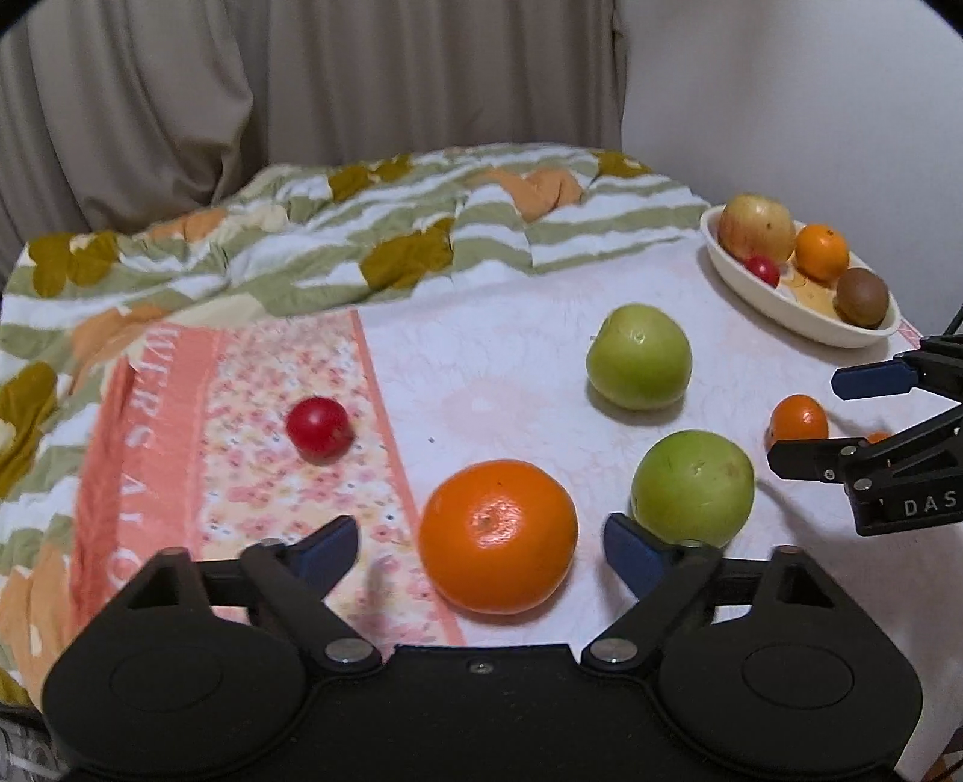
1. Thinking about the actual objects, which is larger, the red cherry tomato at pixel x=319, y=424 or the large orange at pixel x=499, y=527?
the large orange
2. If the large orange at pixel x=499, y=527 were picked up and set down at the red cherry tomato at pixel x=319, y=424, which way would it have moved across the image: left or right?
left
3. If the red cherry tomato at pixel x=319, y=424 were picked up and set down at the brown kiwi, which way would it have moved across the image: left or right?
right
4. Look at the green round fruit at pixel x=693, y=484: is the brown kiwi to its left or its right in the photo?
right
5. Is the large orange at pixel x=499, y=527 a place that the brown kiwi reaches by moving closer to the camera or farther from the camera?
closer
6. If a person carried the green round fruit at pixel x=693, y=484 to the brown kiwi, would they be moving it farther from the camera or closer to the camera?
farther
7. Is the brown kiwi down or up from the red cherry tomato at pixel x=319, y=424 as it appears in the image?
up
